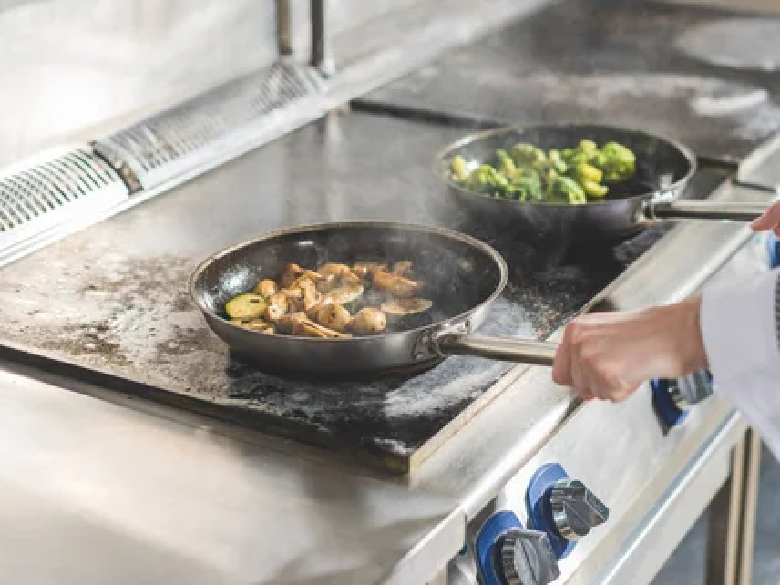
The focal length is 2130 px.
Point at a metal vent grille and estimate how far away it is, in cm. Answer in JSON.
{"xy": [212, 128], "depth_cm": 227.6}
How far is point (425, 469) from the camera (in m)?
1.669
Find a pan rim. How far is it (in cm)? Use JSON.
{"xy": [356, 225], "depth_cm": 196.3}
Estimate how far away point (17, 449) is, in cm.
168.4
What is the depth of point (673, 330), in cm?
158.9
